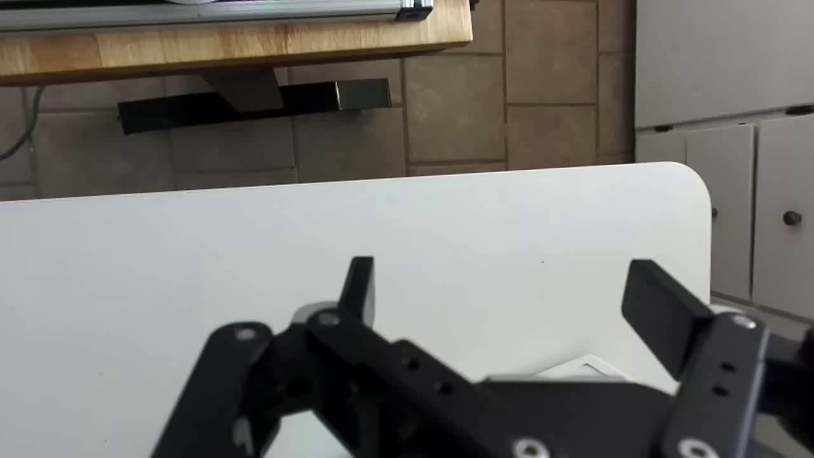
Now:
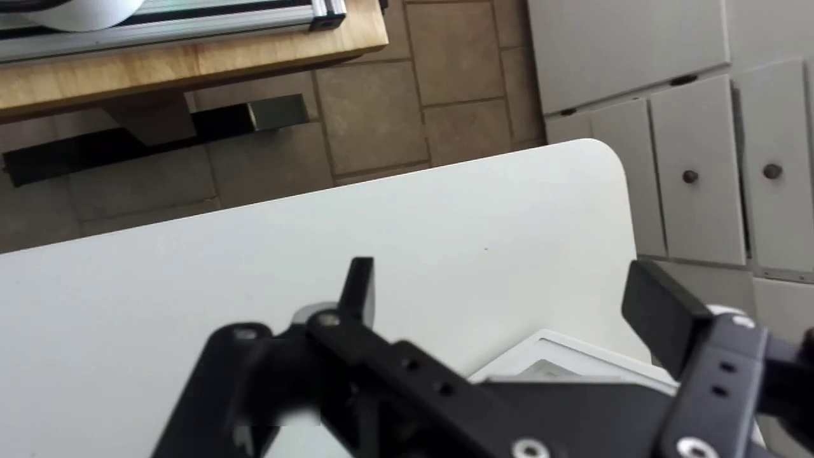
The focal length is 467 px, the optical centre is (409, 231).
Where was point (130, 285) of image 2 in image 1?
[198, 241]
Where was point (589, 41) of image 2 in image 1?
[700, 55]
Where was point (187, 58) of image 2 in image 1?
[277, 37]
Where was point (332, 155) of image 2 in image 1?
[409, 142]
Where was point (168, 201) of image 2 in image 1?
[251, 166]
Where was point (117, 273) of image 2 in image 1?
[189, 228]
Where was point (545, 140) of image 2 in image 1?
[634, 155]
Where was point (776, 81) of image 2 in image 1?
out of view
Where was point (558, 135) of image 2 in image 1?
[647, 151]
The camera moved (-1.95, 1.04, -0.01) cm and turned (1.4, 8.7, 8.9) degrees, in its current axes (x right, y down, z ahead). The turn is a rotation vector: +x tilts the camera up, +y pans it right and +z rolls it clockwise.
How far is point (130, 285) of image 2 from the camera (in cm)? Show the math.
Match in image 1: (198, 241)
Lens distortion: small
Corrected for the turn = (198, 241) rotated by (-1.4, -8.7, -8.9) degrees = (111, 295)
Disparity in x = 111 - 130 = -19 px
Pixels from centre = 111 - 409 = -298 px
Depth = (focal length × move right - pixels from centre × move ahead) / disparity = (467 × (-1.95) - (-298) × (-0.01)) / (-19) = (-910.65 - 2.98) / (-19) = -913.63 / (-19) = 48.1 cm
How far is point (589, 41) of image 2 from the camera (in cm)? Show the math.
Match in image 1: (700, 55)
Lens distortion: small
Corrected for the turn = (700, 55) rotated by (-1.4, -8.7, -8.9) degrees = (581, 46)
Disparity in x = 581 - 589 = -8 px, too small to triangulate
Estimated depth ≈ 114.0 cm
